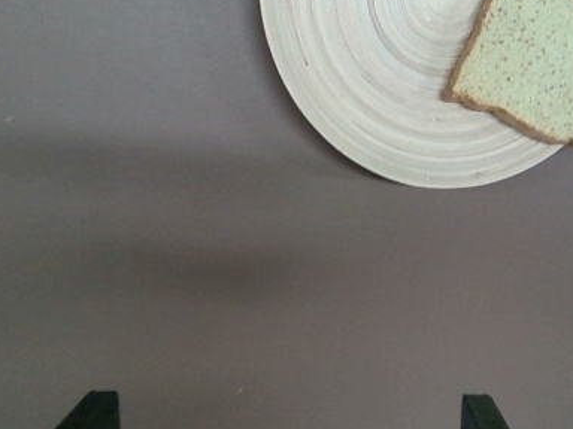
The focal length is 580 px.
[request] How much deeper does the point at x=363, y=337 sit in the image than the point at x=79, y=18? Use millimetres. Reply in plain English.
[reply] By about 99 millimetres.
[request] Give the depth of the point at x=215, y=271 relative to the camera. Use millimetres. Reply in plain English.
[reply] 472 millimetres from the camera.
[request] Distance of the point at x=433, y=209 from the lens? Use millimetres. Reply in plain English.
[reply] I'd estimate 489 millimetres.
